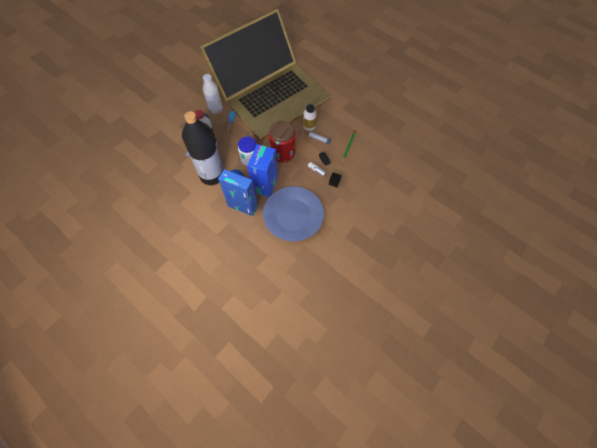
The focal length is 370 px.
Question: Give an estimate of the distance between the bottle seen at (202, 149) and the plate seen at (293, 214). I need it in meters. Leave out the unit.
Answer: 0.36

Question: How far from the camera would you say the bottle seen at (202, 149) is, in meters? Leave out the unit.
Answer: 1.11

Question: the depth at the point at (247, 131), in meters? Leave out the unit.
Answer: 1.39

Question: Estimate, in the real 3D scene, the distance from the point at (276, 108) to the point at (250, 172). I need it in meters. Leave out the unit.
Answer: 0.39

Question: Give the 3D distance separating the point at (27, 89) and the point at (295, 14). I need it in meters. Leave out the unit.
Answer: 1.16

Question: What's the depth of the plate seen at (293, 214) in this frame, in meters? Leave out the unit.
Answer: 1.25

